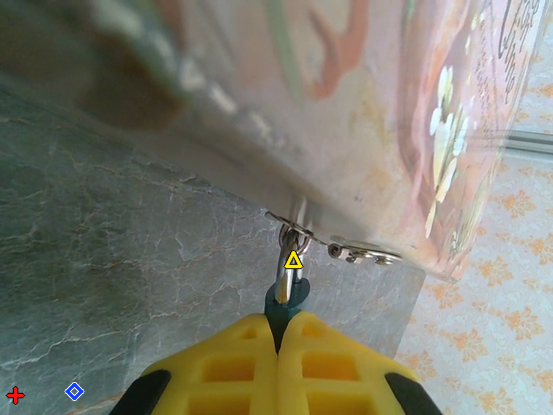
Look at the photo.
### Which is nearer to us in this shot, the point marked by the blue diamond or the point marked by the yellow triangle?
point marked by the yellow triangle

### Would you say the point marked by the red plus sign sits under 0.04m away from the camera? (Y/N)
N

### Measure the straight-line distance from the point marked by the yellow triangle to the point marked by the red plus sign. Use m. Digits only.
0.091

